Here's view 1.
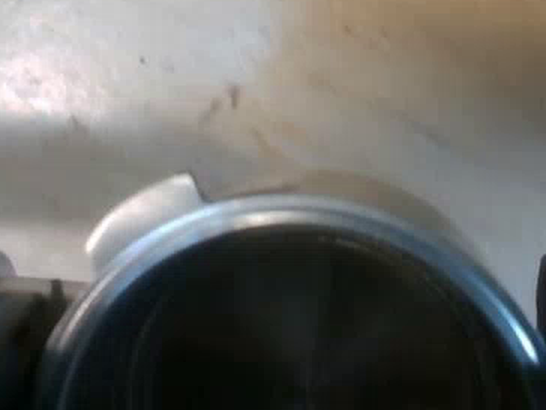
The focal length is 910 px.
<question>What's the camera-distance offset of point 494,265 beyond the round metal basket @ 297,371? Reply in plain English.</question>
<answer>The extra depth of point 494,265 over the round metal basket @ 297,371 is 2.5 in.</answer>
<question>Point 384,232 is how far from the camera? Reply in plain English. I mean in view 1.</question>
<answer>Relative to the camera, point 384,232 sits at a depth of 4.1 in.</answer>
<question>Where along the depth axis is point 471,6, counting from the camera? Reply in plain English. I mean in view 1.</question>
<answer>The scene depth at point 471,6 is 6.7 in.</answer>
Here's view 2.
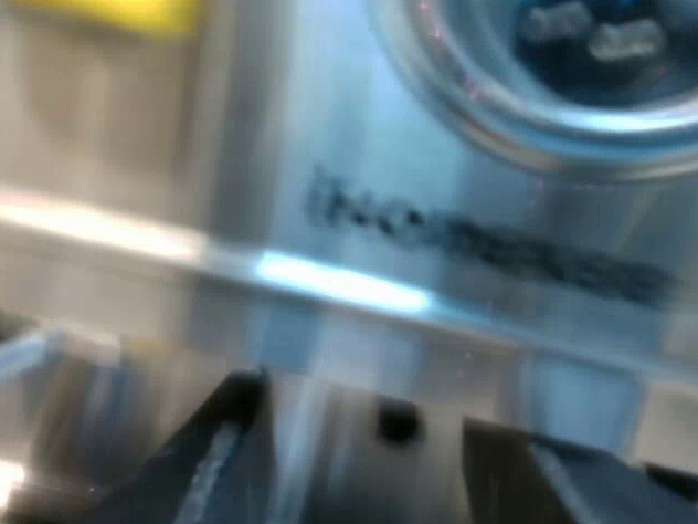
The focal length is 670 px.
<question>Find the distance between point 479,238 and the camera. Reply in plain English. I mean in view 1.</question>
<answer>The distance from the camera to point 479,238 is 7.1 in.</answer>
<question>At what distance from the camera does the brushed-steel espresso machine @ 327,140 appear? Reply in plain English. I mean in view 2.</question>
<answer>As far as I can tell, the brushed-steel espresso machine @ 327,140 is 3.0 in from the camera.</answer>
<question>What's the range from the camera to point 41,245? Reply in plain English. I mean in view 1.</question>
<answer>Point 41,245 sits 7.4 in from the camera.</answer>
